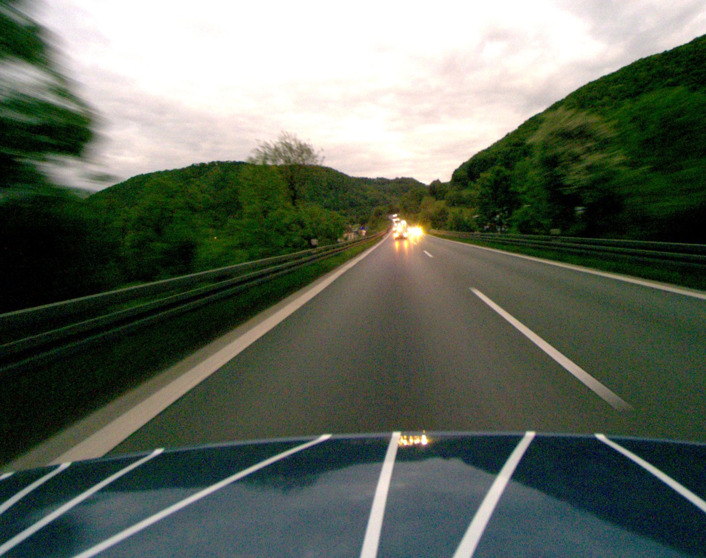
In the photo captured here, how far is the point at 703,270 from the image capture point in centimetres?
787

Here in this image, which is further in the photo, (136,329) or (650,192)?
(650,192)

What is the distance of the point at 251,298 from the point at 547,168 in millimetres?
20104

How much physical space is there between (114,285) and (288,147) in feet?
115

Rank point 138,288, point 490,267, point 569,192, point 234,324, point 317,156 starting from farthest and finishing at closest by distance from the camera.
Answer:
point 317,156 > point 569,192 > point 490,267 > point 138,288 > point 234,324

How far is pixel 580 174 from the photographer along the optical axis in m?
20.1

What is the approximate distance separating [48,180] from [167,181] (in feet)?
259

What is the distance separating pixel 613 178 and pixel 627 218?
16.2 ft

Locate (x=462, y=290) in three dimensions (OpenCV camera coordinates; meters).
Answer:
(2.87, 0.31, 10.09)

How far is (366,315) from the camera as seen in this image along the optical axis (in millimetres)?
7971

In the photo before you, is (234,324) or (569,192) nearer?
(234,324)

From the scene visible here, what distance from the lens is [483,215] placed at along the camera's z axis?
161ft

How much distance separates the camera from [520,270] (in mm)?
13463

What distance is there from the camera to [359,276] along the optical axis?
47.6 ft

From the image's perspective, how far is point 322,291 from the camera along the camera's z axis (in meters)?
11.6

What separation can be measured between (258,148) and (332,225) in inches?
702

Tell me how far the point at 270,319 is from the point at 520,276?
7958 millimetres

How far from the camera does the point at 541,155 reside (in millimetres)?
21513

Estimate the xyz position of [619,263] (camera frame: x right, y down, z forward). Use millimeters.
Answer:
(8490, -457, 11703)

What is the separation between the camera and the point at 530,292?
9268mm

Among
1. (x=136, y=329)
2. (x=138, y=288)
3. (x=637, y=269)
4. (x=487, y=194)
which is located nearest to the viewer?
(x=136, y=329)

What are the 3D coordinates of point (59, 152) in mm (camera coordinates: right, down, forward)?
(-8193, -3630, 11869)

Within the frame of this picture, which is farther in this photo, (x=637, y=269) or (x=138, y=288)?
(x=138, y=288)
